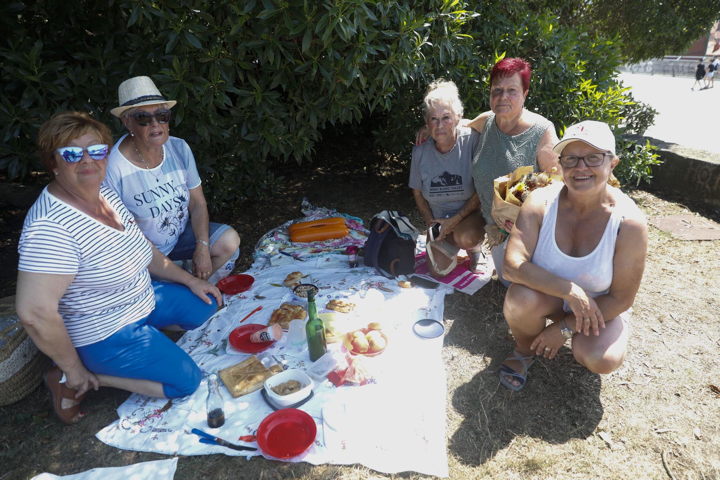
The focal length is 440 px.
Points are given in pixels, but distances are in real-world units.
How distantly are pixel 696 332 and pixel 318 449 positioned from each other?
2.97 m

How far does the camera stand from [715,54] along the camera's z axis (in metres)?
29.0

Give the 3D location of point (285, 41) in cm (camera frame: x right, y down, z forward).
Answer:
(-62, -164, 367)

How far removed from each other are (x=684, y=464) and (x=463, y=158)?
2.64 metres

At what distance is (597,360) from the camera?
8.61ft

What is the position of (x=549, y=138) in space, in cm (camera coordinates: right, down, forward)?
(151, -81, 353)

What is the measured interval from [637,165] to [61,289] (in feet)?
20.9

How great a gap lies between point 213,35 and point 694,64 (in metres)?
30.6

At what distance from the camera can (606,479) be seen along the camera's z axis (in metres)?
2.35

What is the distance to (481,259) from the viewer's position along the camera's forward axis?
4.47 metres

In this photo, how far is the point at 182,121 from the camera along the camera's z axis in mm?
3992

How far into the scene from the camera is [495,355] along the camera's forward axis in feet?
10.7

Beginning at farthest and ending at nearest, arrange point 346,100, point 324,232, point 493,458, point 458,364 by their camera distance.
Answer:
point 324,232 > point 346,100 > point 458,364 > point 493,458

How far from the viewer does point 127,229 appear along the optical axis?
9.14 feet

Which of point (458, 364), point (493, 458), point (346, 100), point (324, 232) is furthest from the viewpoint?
point (324, 232)

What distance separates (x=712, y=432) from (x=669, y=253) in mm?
2434

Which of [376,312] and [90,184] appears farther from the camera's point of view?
[376,312]

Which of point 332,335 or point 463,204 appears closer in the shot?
point 332,335

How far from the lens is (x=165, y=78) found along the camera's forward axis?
11.6 feet

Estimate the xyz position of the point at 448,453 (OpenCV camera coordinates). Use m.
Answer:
(0.50, 1.21, 2.51)

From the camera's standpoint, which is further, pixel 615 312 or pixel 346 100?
pixel 346 100

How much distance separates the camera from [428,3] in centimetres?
440

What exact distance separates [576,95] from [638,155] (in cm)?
148
